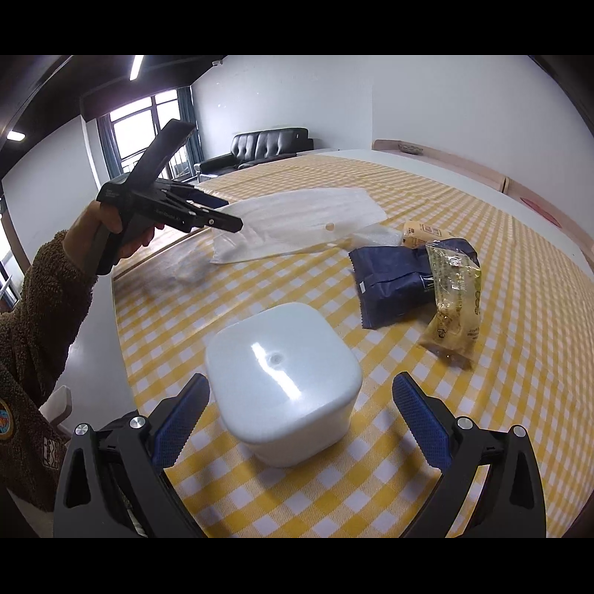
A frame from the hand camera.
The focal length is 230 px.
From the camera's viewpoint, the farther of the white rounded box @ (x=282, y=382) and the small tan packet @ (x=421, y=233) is the small tan packet.
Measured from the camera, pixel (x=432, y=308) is 6.8 inches away.
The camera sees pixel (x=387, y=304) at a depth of 6.3 inches.
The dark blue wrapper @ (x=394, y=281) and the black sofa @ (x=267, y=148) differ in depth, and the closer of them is the dark blue wrapper.
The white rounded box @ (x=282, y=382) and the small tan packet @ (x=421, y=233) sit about 9.0 inches from each other.
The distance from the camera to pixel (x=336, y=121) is 65.1 inches.
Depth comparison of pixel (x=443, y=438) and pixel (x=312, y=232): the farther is pixel (x=312, y=232).
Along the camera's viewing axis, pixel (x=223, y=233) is 10.0 inches out.
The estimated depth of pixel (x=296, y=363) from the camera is 3.2 inches.
